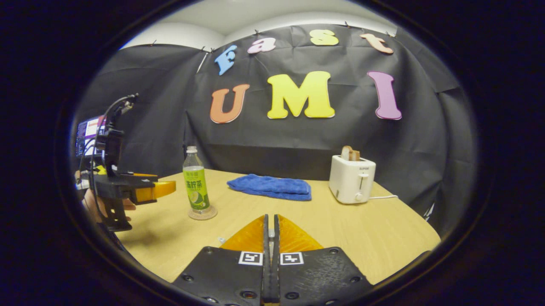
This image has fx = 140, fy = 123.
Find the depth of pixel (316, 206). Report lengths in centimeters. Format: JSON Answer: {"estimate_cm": 41.8}
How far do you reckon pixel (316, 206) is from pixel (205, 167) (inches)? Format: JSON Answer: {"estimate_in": 33.6}
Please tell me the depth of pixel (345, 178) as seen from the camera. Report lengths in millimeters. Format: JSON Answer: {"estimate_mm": 403}
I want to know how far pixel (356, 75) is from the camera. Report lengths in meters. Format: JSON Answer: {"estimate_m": 0.504}
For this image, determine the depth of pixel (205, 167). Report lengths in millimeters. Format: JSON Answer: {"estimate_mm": 948}
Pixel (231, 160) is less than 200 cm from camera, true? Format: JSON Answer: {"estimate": true}
